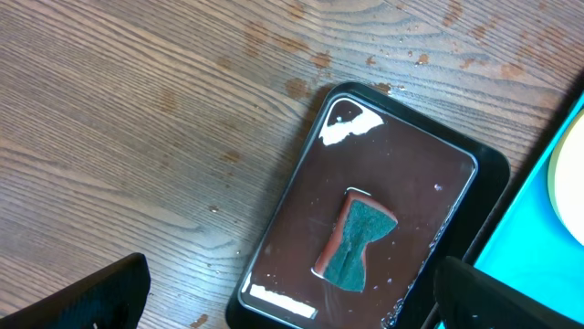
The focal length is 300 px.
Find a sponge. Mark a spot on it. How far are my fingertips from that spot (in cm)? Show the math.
Where the fingertips would meet: at (290, 270), depth ~ 9.5 cm
Sponge: at (366, 222), depth ~ 28.9 cm
Forward = object depth - fingertip depth = 28.9 - 9.5 = 19.4 cm
Right of the fingertips ~ 7.2 cm
Down from the fingertips ~ 2.2 cm
Straight-line distance = sqrt(forward**2 + right**2 + down**2) = sqrt(19.4**2 + 7.2**2 + 2.2**2) = 20.8 cm
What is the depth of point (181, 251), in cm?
32.4
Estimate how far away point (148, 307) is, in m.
0.334
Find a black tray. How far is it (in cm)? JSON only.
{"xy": [487, 185], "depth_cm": 28.9}
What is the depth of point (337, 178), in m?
0.309
